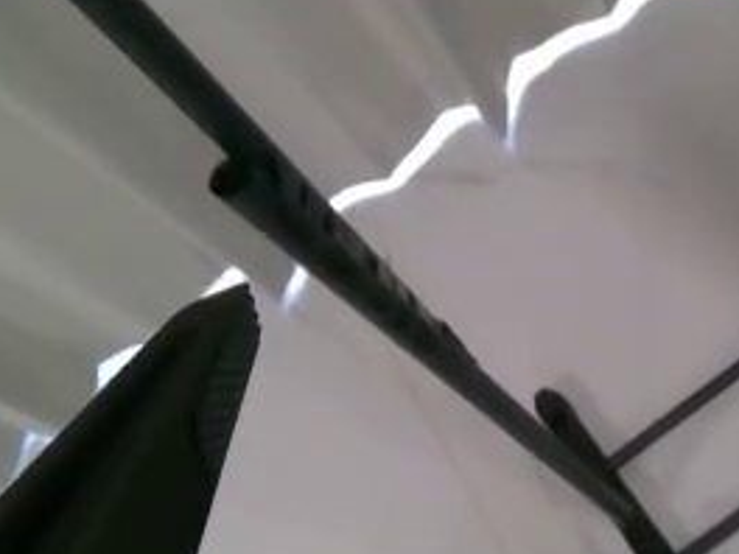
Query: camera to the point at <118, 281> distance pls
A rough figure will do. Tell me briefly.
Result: The point at <118, 281> sits 5ft from the camera.
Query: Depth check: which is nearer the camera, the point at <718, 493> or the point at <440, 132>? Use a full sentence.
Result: In the comparison between the point at <718, 493> and the point at <440, 132>, the closer to the camera is the point at <718, 493>.
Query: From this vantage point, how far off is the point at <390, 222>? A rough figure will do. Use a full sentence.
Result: In camera coordinates, the point at <390, 222> has a depth of 5ft.
